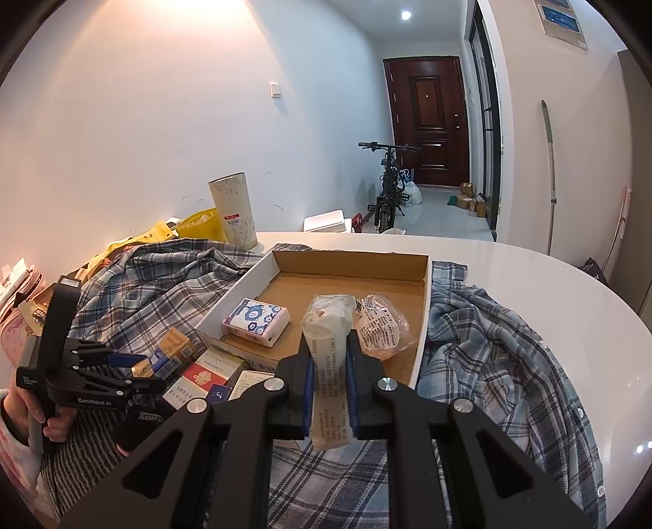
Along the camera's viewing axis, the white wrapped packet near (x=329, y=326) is 3.8 in out.
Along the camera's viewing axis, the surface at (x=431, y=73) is 102.0 in out.
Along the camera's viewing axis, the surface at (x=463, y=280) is 13.0 in out.
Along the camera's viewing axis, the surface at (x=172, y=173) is 29.1 in out.
